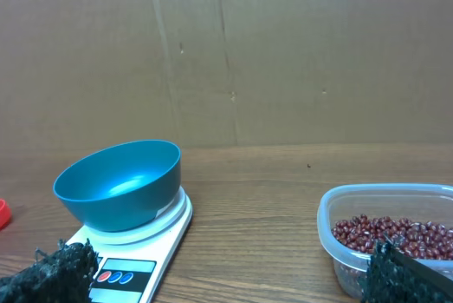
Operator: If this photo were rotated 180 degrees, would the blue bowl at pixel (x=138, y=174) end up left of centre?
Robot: No
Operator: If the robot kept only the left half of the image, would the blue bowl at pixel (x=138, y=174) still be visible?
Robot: Yes
